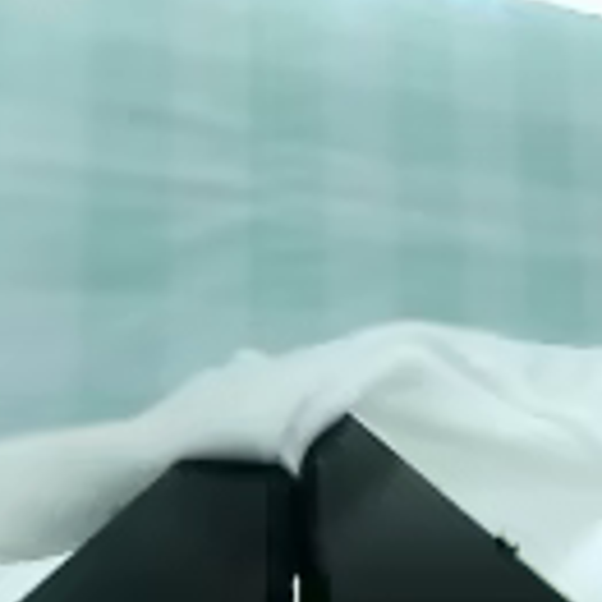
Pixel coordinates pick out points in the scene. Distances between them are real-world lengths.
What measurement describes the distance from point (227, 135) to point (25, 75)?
9.6cm

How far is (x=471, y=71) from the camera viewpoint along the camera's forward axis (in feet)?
1.949

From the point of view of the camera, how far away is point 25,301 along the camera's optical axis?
458 mm

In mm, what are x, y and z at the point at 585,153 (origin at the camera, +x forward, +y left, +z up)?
(617, -160, 83)

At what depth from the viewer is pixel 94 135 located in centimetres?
49.0

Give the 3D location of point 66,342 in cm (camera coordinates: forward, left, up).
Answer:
(46.1, 9.7, -1.7)

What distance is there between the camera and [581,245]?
1.968 ft

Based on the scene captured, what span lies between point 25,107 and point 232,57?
0.107 meters

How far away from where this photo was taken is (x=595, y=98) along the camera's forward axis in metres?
0.629

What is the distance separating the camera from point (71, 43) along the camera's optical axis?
0.496m

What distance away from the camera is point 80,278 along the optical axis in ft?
1.546

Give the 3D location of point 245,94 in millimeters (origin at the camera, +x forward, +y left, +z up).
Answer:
(530, 27, 100)

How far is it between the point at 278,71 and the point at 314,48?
26mm

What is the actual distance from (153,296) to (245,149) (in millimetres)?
88

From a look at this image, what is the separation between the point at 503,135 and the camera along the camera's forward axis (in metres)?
0.594

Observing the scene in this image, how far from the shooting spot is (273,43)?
0.544 metres

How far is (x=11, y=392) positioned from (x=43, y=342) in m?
0.025

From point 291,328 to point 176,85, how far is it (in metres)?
0.126
